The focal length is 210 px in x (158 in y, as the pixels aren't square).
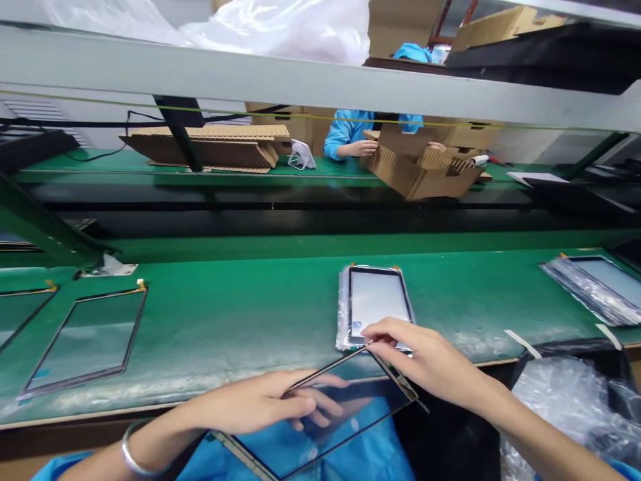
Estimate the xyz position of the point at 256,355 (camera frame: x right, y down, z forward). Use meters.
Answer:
(-0.109, 0.262, 0.368)

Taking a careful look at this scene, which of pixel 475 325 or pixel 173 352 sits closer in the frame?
pixel 173 352

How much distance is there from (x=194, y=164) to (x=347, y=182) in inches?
28.16

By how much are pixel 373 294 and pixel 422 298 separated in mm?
148

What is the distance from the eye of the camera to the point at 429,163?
1021mm

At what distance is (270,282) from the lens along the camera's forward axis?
49.7cm

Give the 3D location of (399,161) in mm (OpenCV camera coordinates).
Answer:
(333, -436, 884)

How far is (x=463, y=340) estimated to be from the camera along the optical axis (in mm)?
413

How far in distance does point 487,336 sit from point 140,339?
66.2cm

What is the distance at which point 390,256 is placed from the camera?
58.8 centimetres

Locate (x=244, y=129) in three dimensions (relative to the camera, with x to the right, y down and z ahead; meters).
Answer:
(-0.334, -0.652, 0.958)

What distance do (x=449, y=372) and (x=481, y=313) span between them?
381 millimetres

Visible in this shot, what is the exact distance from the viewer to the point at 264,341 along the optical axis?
15.21 inches

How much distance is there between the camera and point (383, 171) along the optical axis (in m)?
1.02

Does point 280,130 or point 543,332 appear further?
point 280,130

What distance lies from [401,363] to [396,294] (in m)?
0.24

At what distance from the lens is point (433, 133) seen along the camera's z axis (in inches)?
47.98

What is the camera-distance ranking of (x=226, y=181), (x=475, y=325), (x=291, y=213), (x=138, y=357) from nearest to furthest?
1. (x=138, y=357)
2. (x=475, y=325)
3. (x=226, y=181)
4. (x=291, y=213)

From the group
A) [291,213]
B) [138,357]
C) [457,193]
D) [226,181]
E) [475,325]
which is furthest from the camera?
[291,213]

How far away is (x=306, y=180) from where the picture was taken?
114.1 cm

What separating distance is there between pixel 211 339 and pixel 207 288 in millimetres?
142

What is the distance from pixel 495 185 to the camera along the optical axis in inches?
45.95
